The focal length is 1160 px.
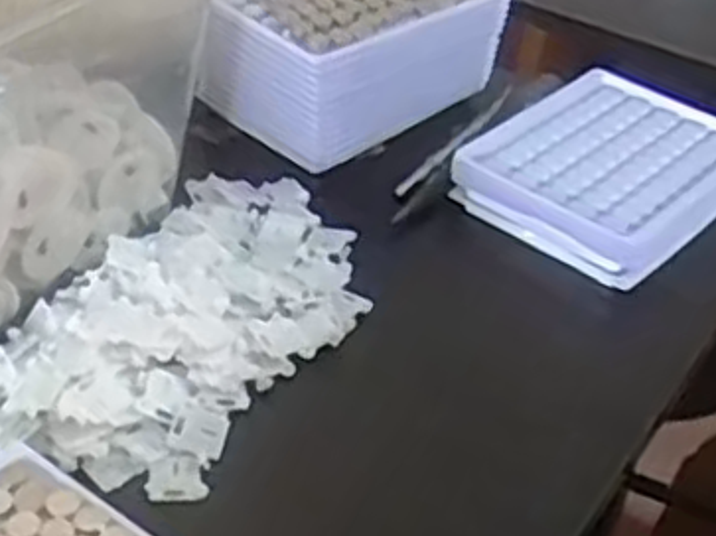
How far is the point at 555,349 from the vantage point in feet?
1.634

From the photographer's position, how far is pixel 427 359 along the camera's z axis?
1.580ft

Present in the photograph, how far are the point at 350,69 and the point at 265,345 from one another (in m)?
0.145

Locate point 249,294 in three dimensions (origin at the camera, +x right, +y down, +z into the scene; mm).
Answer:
(-45, 11, 478)

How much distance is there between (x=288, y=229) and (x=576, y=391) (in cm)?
14.6

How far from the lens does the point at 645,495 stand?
0.644m

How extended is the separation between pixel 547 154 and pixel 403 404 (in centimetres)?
16.1

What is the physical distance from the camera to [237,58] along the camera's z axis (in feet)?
1.853

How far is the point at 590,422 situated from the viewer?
1.528 feet

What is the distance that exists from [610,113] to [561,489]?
0.229 m

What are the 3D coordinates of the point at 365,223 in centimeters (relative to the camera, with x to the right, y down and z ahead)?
(0.3, -2.1, 53.6)

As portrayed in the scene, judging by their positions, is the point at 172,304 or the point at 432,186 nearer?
the point at 172,304

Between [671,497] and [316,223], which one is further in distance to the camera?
[671,497]

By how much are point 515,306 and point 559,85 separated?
6.44 inches

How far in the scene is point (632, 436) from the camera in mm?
457

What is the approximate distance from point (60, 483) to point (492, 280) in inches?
8.68

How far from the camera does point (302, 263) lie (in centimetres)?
50.6

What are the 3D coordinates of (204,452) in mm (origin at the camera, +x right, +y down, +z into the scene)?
(-56, 67, 425)

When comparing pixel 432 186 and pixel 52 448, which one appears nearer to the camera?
pixel 52 448

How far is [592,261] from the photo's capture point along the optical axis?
0.518 metres

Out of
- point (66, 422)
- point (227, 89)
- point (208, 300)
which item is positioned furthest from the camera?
point (227, 89)

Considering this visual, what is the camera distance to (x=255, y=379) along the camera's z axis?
451mm

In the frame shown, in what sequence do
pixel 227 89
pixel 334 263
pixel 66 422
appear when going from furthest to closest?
pixel 227 89, pixel 334 263, pixel 66 422
